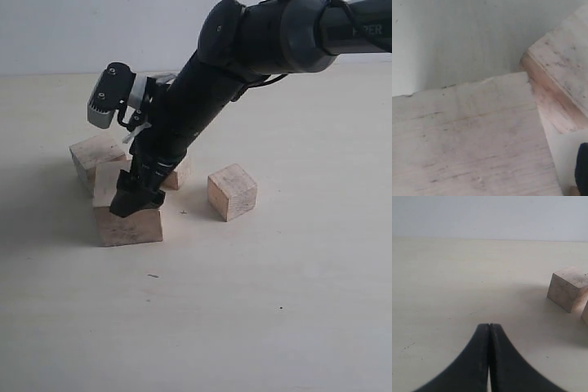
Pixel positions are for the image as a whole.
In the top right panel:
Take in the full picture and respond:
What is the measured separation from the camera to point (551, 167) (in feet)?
0.38

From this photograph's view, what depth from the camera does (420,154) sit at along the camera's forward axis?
0.11 m

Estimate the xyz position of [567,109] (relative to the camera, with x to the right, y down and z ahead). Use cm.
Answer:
(4.9, 0.7, 15.4)

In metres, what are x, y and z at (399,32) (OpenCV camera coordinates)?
(-0.084, -0.061, 0.219)

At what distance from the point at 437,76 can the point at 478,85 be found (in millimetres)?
99

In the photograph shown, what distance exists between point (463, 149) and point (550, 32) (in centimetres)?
9.2

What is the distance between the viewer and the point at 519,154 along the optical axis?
0.12m

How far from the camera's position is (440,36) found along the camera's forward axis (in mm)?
219

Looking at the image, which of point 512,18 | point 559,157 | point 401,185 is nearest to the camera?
point 401,185

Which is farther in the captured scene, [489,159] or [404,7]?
[404,7]

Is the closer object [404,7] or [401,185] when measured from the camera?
[401,185]

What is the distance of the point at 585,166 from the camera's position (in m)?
0.11

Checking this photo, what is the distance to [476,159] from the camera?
115 mm

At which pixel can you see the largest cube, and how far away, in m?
(467, 151), 0.115 m

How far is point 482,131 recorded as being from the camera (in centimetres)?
11.8

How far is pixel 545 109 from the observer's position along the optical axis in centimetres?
19.2

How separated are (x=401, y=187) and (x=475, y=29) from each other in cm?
15.5

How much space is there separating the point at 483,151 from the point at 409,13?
167 mm
